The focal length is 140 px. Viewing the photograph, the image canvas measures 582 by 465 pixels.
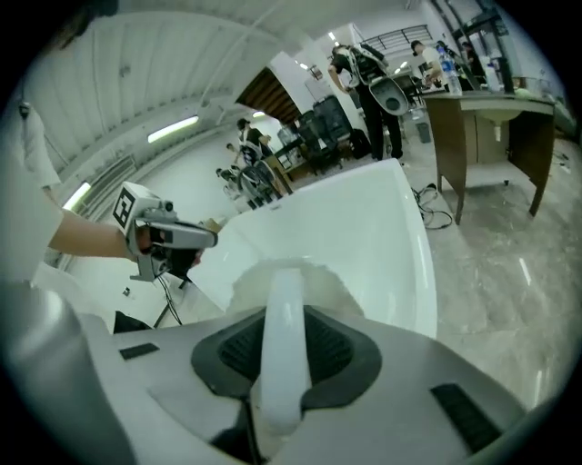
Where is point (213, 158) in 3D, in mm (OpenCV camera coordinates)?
(-2350, -2390, 3498)

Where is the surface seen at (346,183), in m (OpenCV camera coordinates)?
(0.245, -0.238, 0.565)

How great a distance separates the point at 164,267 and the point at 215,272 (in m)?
1.082

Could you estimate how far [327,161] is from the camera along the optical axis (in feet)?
8.589

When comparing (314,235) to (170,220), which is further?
(314,235)

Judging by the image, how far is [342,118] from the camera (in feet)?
7.443

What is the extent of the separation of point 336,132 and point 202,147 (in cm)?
369.5

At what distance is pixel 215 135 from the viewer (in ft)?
11.519

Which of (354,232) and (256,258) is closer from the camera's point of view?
(354,232)

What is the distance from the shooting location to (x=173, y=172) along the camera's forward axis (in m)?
2.666

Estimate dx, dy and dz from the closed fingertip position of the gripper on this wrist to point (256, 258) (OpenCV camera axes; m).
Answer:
(-0.342, 0.164, 1.268)

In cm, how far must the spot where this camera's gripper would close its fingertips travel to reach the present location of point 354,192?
59.5

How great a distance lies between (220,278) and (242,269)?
8.77 inches

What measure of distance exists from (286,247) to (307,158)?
2.478 metres

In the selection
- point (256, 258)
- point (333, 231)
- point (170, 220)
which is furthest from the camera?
point (256, 258)

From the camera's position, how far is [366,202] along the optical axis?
555mm

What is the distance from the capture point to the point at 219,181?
3.648 metres

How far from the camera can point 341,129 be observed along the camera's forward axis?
2430 mm

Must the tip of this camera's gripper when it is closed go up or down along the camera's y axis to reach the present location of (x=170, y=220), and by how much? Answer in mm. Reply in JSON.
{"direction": "up", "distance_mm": 85}

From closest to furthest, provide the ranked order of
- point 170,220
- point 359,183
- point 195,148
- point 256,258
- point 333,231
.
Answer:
1. point 170,220
2. point 359,183
3. point 333,231
4. point 256,258
5. point 195,148

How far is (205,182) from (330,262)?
3992 mm

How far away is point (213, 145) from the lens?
3481 millimetres

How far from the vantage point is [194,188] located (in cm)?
308.2

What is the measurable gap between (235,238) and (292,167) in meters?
2.491

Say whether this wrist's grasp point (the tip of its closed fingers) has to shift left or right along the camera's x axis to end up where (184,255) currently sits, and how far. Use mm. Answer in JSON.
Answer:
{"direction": "left", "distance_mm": 191}

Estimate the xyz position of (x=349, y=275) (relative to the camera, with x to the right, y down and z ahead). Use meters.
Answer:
(0.327, 0.214, 0.718)

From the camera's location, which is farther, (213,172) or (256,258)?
(213,172)
